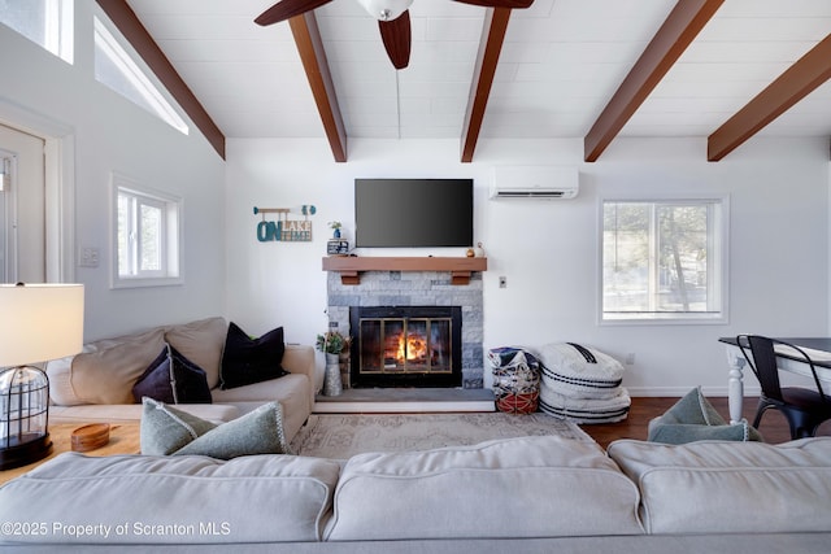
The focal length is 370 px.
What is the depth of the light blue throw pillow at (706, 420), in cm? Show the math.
Edge pixels: (647, 439), (760, 436)
True size ≈ 34.4 cm
Size in the image = √((760 - 647)² + (439 - 436)²) = 113 px
Distance = focal length × true size / size in the image = 370 × 34.4 / 113 = 112.6 cm
